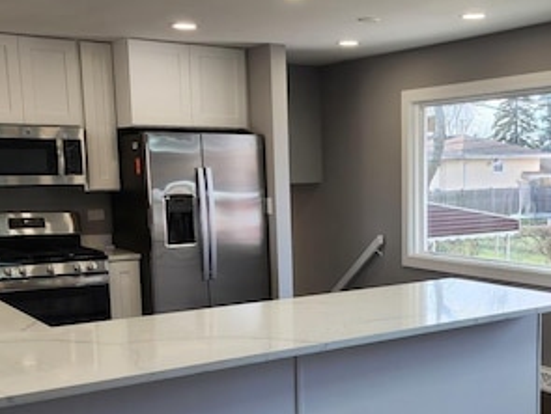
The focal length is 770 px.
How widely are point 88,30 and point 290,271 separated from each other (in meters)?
2.15

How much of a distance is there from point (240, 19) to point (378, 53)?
174 cm

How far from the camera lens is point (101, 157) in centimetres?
582

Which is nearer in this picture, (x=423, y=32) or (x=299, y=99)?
(x=423, y=32)

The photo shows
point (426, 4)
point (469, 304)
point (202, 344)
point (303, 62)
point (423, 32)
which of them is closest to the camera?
point (202, 344)

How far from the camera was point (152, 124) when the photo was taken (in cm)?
568

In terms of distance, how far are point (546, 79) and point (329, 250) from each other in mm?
2829

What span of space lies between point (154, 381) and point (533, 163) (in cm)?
358

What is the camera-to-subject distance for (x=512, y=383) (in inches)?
133

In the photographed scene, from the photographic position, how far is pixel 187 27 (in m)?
5.11

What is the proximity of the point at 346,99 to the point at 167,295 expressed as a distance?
2401mm

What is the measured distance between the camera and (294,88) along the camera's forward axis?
697 centimetres

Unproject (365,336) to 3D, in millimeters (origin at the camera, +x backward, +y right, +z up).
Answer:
(-2668, 314, -458)

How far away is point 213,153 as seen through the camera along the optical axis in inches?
222

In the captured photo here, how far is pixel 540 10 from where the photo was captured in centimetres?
439

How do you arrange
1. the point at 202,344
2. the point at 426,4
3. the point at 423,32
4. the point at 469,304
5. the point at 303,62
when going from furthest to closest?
the point at 303,62 → the point at 423,32 → the point at 426,4 → the point at 469,304 → the point at 202,344

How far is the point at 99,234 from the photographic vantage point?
6147mm

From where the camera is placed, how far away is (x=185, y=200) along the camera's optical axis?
555cm

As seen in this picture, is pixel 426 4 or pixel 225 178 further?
pixel 225 178

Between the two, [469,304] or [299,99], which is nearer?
[469,304]

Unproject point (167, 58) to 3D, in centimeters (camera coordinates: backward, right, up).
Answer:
(-572, -73, 103)

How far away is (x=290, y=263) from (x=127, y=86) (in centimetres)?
170

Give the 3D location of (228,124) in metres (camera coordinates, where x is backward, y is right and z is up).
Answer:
(-5.96, -0.33, 0.61)
